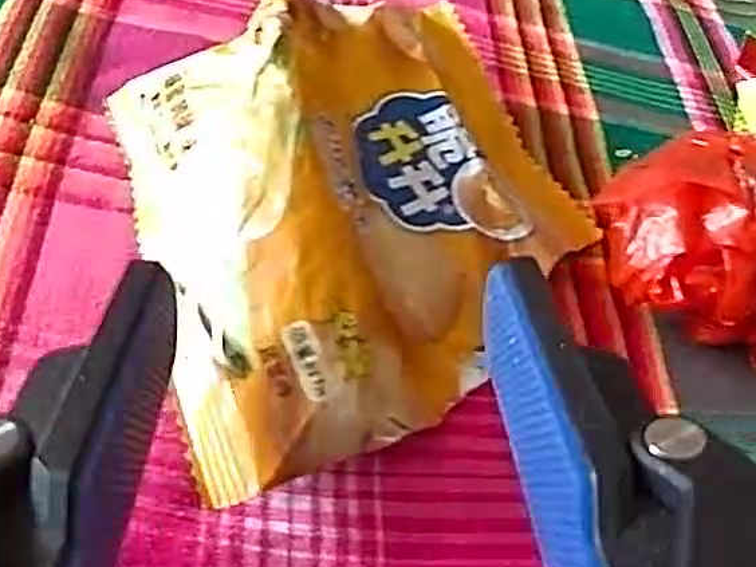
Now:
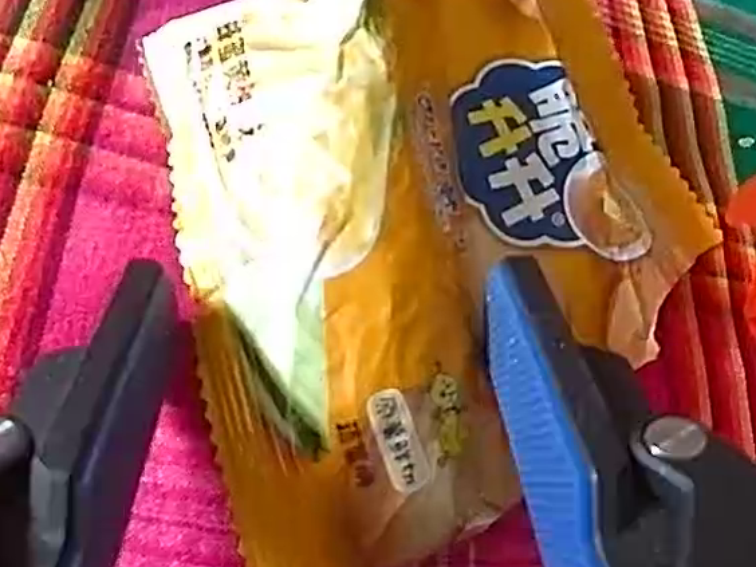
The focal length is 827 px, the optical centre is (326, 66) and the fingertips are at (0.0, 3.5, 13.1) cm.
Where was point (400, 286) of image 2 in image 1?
[304, 244]
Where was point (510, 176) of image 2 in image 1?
[406, 179]
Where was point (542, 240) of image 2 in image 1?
[436, 226]
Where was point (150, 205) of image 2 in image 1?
[113, 206]
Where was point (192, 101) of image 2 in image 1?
[146, 133]
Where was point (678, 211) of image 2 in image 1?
[553, 201]
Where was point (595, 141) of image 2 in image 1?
[477, 150]
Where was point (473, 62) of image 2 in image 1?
[372, 96]
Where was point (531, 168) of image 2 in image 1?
[424, 172]
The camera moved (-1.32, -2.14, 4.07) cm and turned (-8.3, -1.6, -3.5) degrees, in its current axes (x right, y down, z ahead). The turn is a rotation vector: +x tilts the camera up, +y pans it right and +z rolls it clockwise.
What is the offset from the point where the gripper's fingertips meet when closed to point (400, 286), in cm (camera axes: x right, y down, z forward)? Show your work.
In image 1: (304, 244)
Lens distortion: small
With the camera's turn undone = (304, 244) rotated by (8.3, 1.6, 3.5) degrees = (320, 121)
Parallax in y = 121 - 286 = -165 px
Pixels from centre = 121 - 66 = 55 px
Depth = (focal length × move down - pixels from centre × move ahead) / parallax = (827 × (-2.14) - 55 × 4.07) / (-165) = (-1769.78 - 223.85) / (-165) = -1993.63 / (-165) = 12.1 cm
Right of the camera = (x - centre x) × depth / focal length = (400 - 326) × 12.1 / 827 = 1.1 cm
Down from the camera = (y - centre y) × depth / focal length = (286 - 66) × 12.1 / 827 = 3.2 cm
From the fingertips = (right, down, depth) - fingertips = (1.1, 3.2, 12.1) - (0.0, 3.5, 13.1) = (1.1, -0.3, -1.0) cm
Between the fingers? yes
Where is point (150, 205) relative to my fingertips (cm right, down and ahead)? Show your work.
In image 1: (113, 206)
Lens distortion: small
With the camera's turn undone = (113, 206) rotated by (8.3, 1.6, 3.5) degrees = (136, 72)
Parallax in y = 72 - 205 = -133 px
Pixels from centre = 72 - 66 = 6 px
Depth = (focal length × move down - pixels from centre × move ahead) / parallax = (827 × (-2.14) - 6 × 4.07) / (-133) = (-1769.78 - 24.42) / (-133) = -1794.2 / (-133) = 13.5 cm
Right of the camera = (x - centre x) × depth / focal length = (150 - 326) × 13.5 / 827 = -2.9 cm
Down from the camera = (y - centre y) × depth / focal length = (205 - 66) × 13.5 / 827 = 2.3 cm
From the fingertips = (right, down, depth) - fingertips = (-2.9, 2.3, 13.5) - (0.0, 3.5, 13.1) = (-2.9, -1.2, 0.4) cm
Between the fingers? maybe
